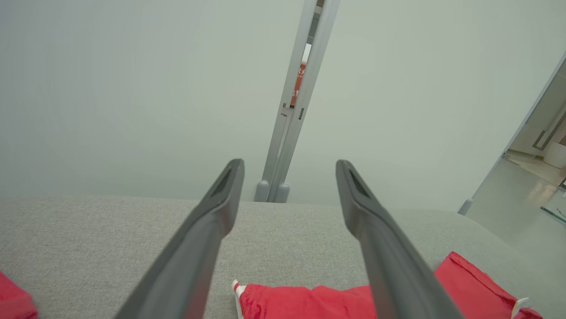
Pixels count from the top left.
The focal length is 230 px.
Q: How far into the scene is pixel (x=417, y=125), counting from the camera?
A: 79.4cm
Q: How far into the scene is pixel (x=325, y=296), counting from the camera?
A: 26.6cm
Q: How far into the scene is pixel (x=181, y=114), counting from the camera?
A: 60.5cm
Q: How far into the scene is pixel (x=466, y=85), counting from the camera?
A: 76.0cm
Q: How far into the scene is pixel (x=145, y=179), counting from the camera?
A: 66.9cm
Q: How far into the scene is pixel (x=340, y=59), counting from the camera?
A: 62.5cm
